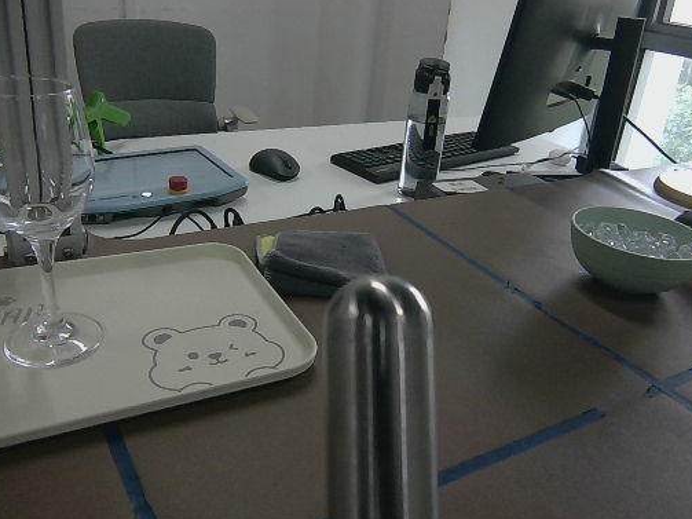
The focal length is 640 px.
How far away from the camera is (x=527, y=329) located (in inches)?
22.41

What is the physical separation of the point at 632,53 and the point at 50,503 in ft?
3.770

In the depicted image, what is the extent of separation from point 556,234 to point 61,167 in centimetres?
57.0

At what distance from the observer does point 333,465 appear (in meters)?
0.105

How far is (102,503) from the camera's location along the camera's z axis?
0.363 m

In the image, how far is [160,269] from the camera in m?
0.620

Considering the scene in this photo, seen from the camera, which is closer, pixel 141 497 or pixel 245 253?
pixel 141 497

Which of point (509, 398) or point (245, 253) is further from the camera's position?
point (245, 253)

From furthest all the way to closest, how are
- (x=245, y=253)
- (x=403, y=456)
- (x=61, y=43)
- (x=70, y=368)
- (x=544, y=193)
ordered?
(x=544, y=193)
(x=245, y=253)
(x=61, y=43)
(x=70, y=368)
(x=403, y=456)

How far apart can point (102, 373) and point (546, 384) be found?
33.3 centimetres

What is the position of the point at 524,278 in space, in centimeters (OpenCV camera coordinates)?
(18.6, 2.0, 66.8)

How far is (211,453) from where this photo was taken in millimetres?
405

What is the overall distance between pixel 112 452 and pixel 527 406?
0.943 feet

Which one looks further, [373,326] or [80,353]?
[80,353]

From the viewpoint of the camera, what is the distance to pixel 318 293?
0.611m

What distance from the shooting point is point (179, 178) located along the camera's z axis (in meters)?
1.071

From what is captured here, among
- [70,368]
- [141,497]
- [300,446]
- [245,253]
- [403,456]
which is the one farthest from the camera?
[245,253]

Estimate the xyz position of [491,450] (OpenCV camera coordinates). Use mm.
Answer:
(96, 127, 429)

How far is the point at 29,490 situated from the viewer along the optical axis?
1.203 ft

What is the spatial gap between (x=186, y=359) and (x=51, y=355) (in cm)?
9.9

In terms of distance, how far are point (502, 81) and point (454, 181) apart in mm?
204

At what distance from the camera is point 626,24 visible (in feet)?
3.709

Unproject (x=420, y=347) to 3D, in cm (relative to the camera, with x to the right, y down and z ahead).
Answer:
(1.2, 1.4, 10.5)
